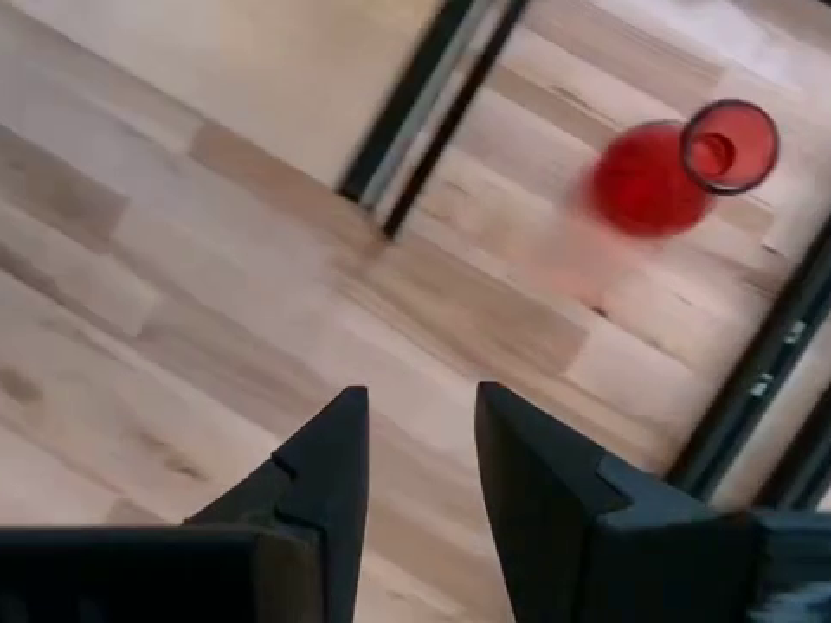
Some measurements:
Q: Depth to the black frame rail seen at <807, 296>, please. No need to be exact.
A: 33 centimetres.
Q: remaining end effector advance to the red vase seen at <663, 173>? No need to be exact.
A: 20 centimetres.
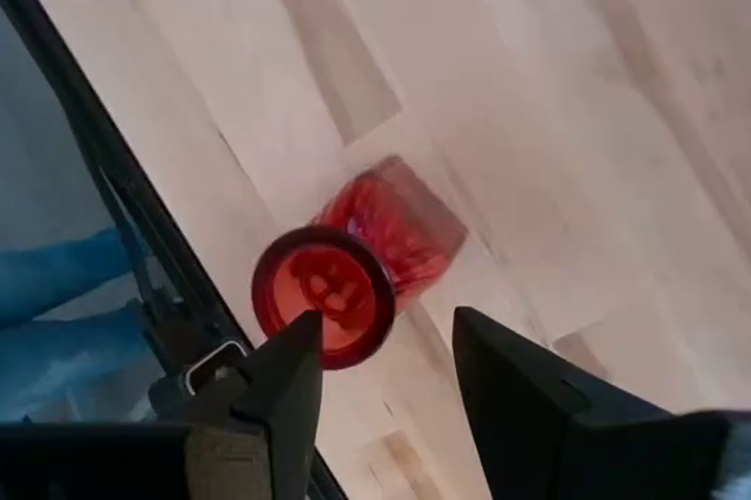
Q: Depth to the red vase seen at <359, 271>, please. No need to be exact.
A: 11 centimetres.
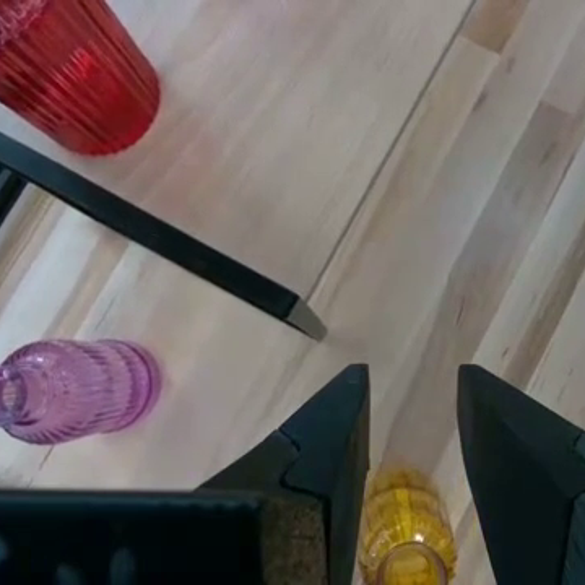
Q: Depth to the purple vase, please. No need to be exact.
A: 29 centimetres.
